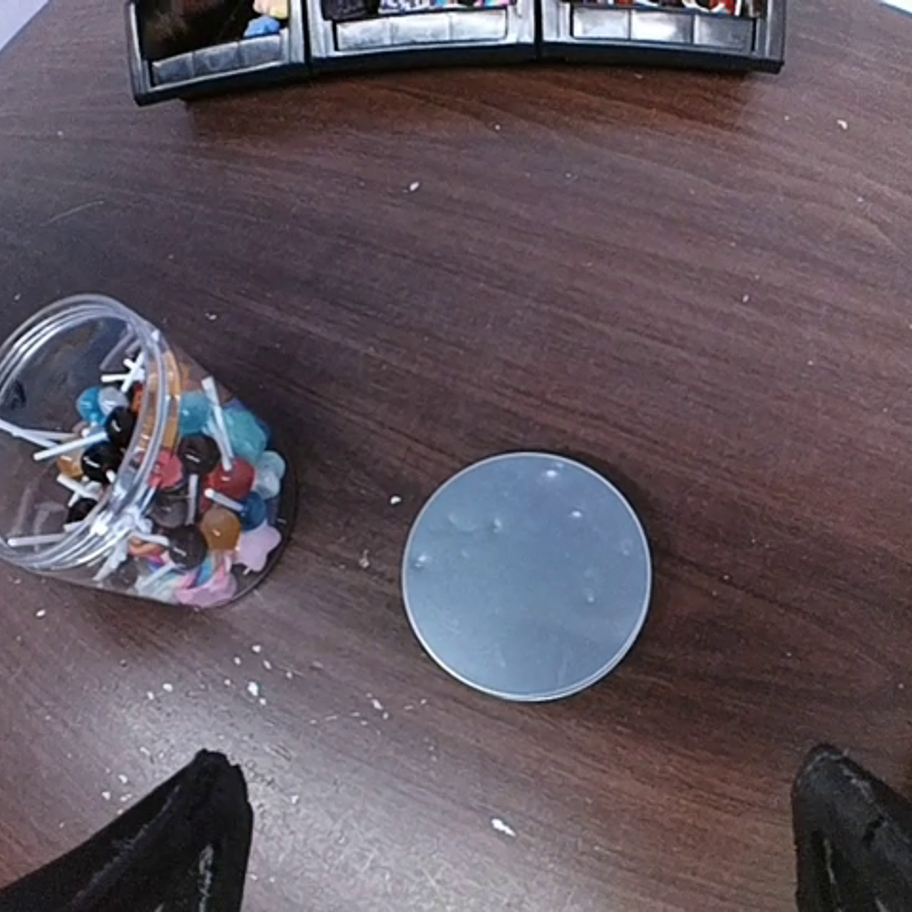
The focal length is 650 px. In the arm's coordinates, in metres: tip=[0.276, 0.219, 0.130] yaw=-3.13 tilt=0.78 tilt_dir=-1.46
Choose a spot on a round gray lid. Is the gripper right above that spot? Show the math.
Round gray lid: at (527, 574)
Spot straight below the gripper: (554, 737)
Gap right in the picture ≈ -0.006 m
Gap up in the picture ≈ 0.055 m
Picture right, in the arm's axes = (cos(yaw), sin(yaw)) = (cos(-3.13), sin(-3.13)) = (-1.000, -0.012)
Picture up, in the arm's axes = (-sin(yaw), cos(yaw)) = (0.012, -1.000)
Move = gap right × picture right + gap up × picture up = -0.006 × (-1.000, -0.012) + 0.055 × (0.012, -1.000) = (0.007, -0.055) m
Goal = tip + move = (0.276, 0.219) + (0.007, -0.055) = (0.283, 0.164) m
Distance to move = √(0.007² + (-0.055)²) = 0.055 m
Lined up (within 0.02 m)? 0.055 ≥ 0.02, so no
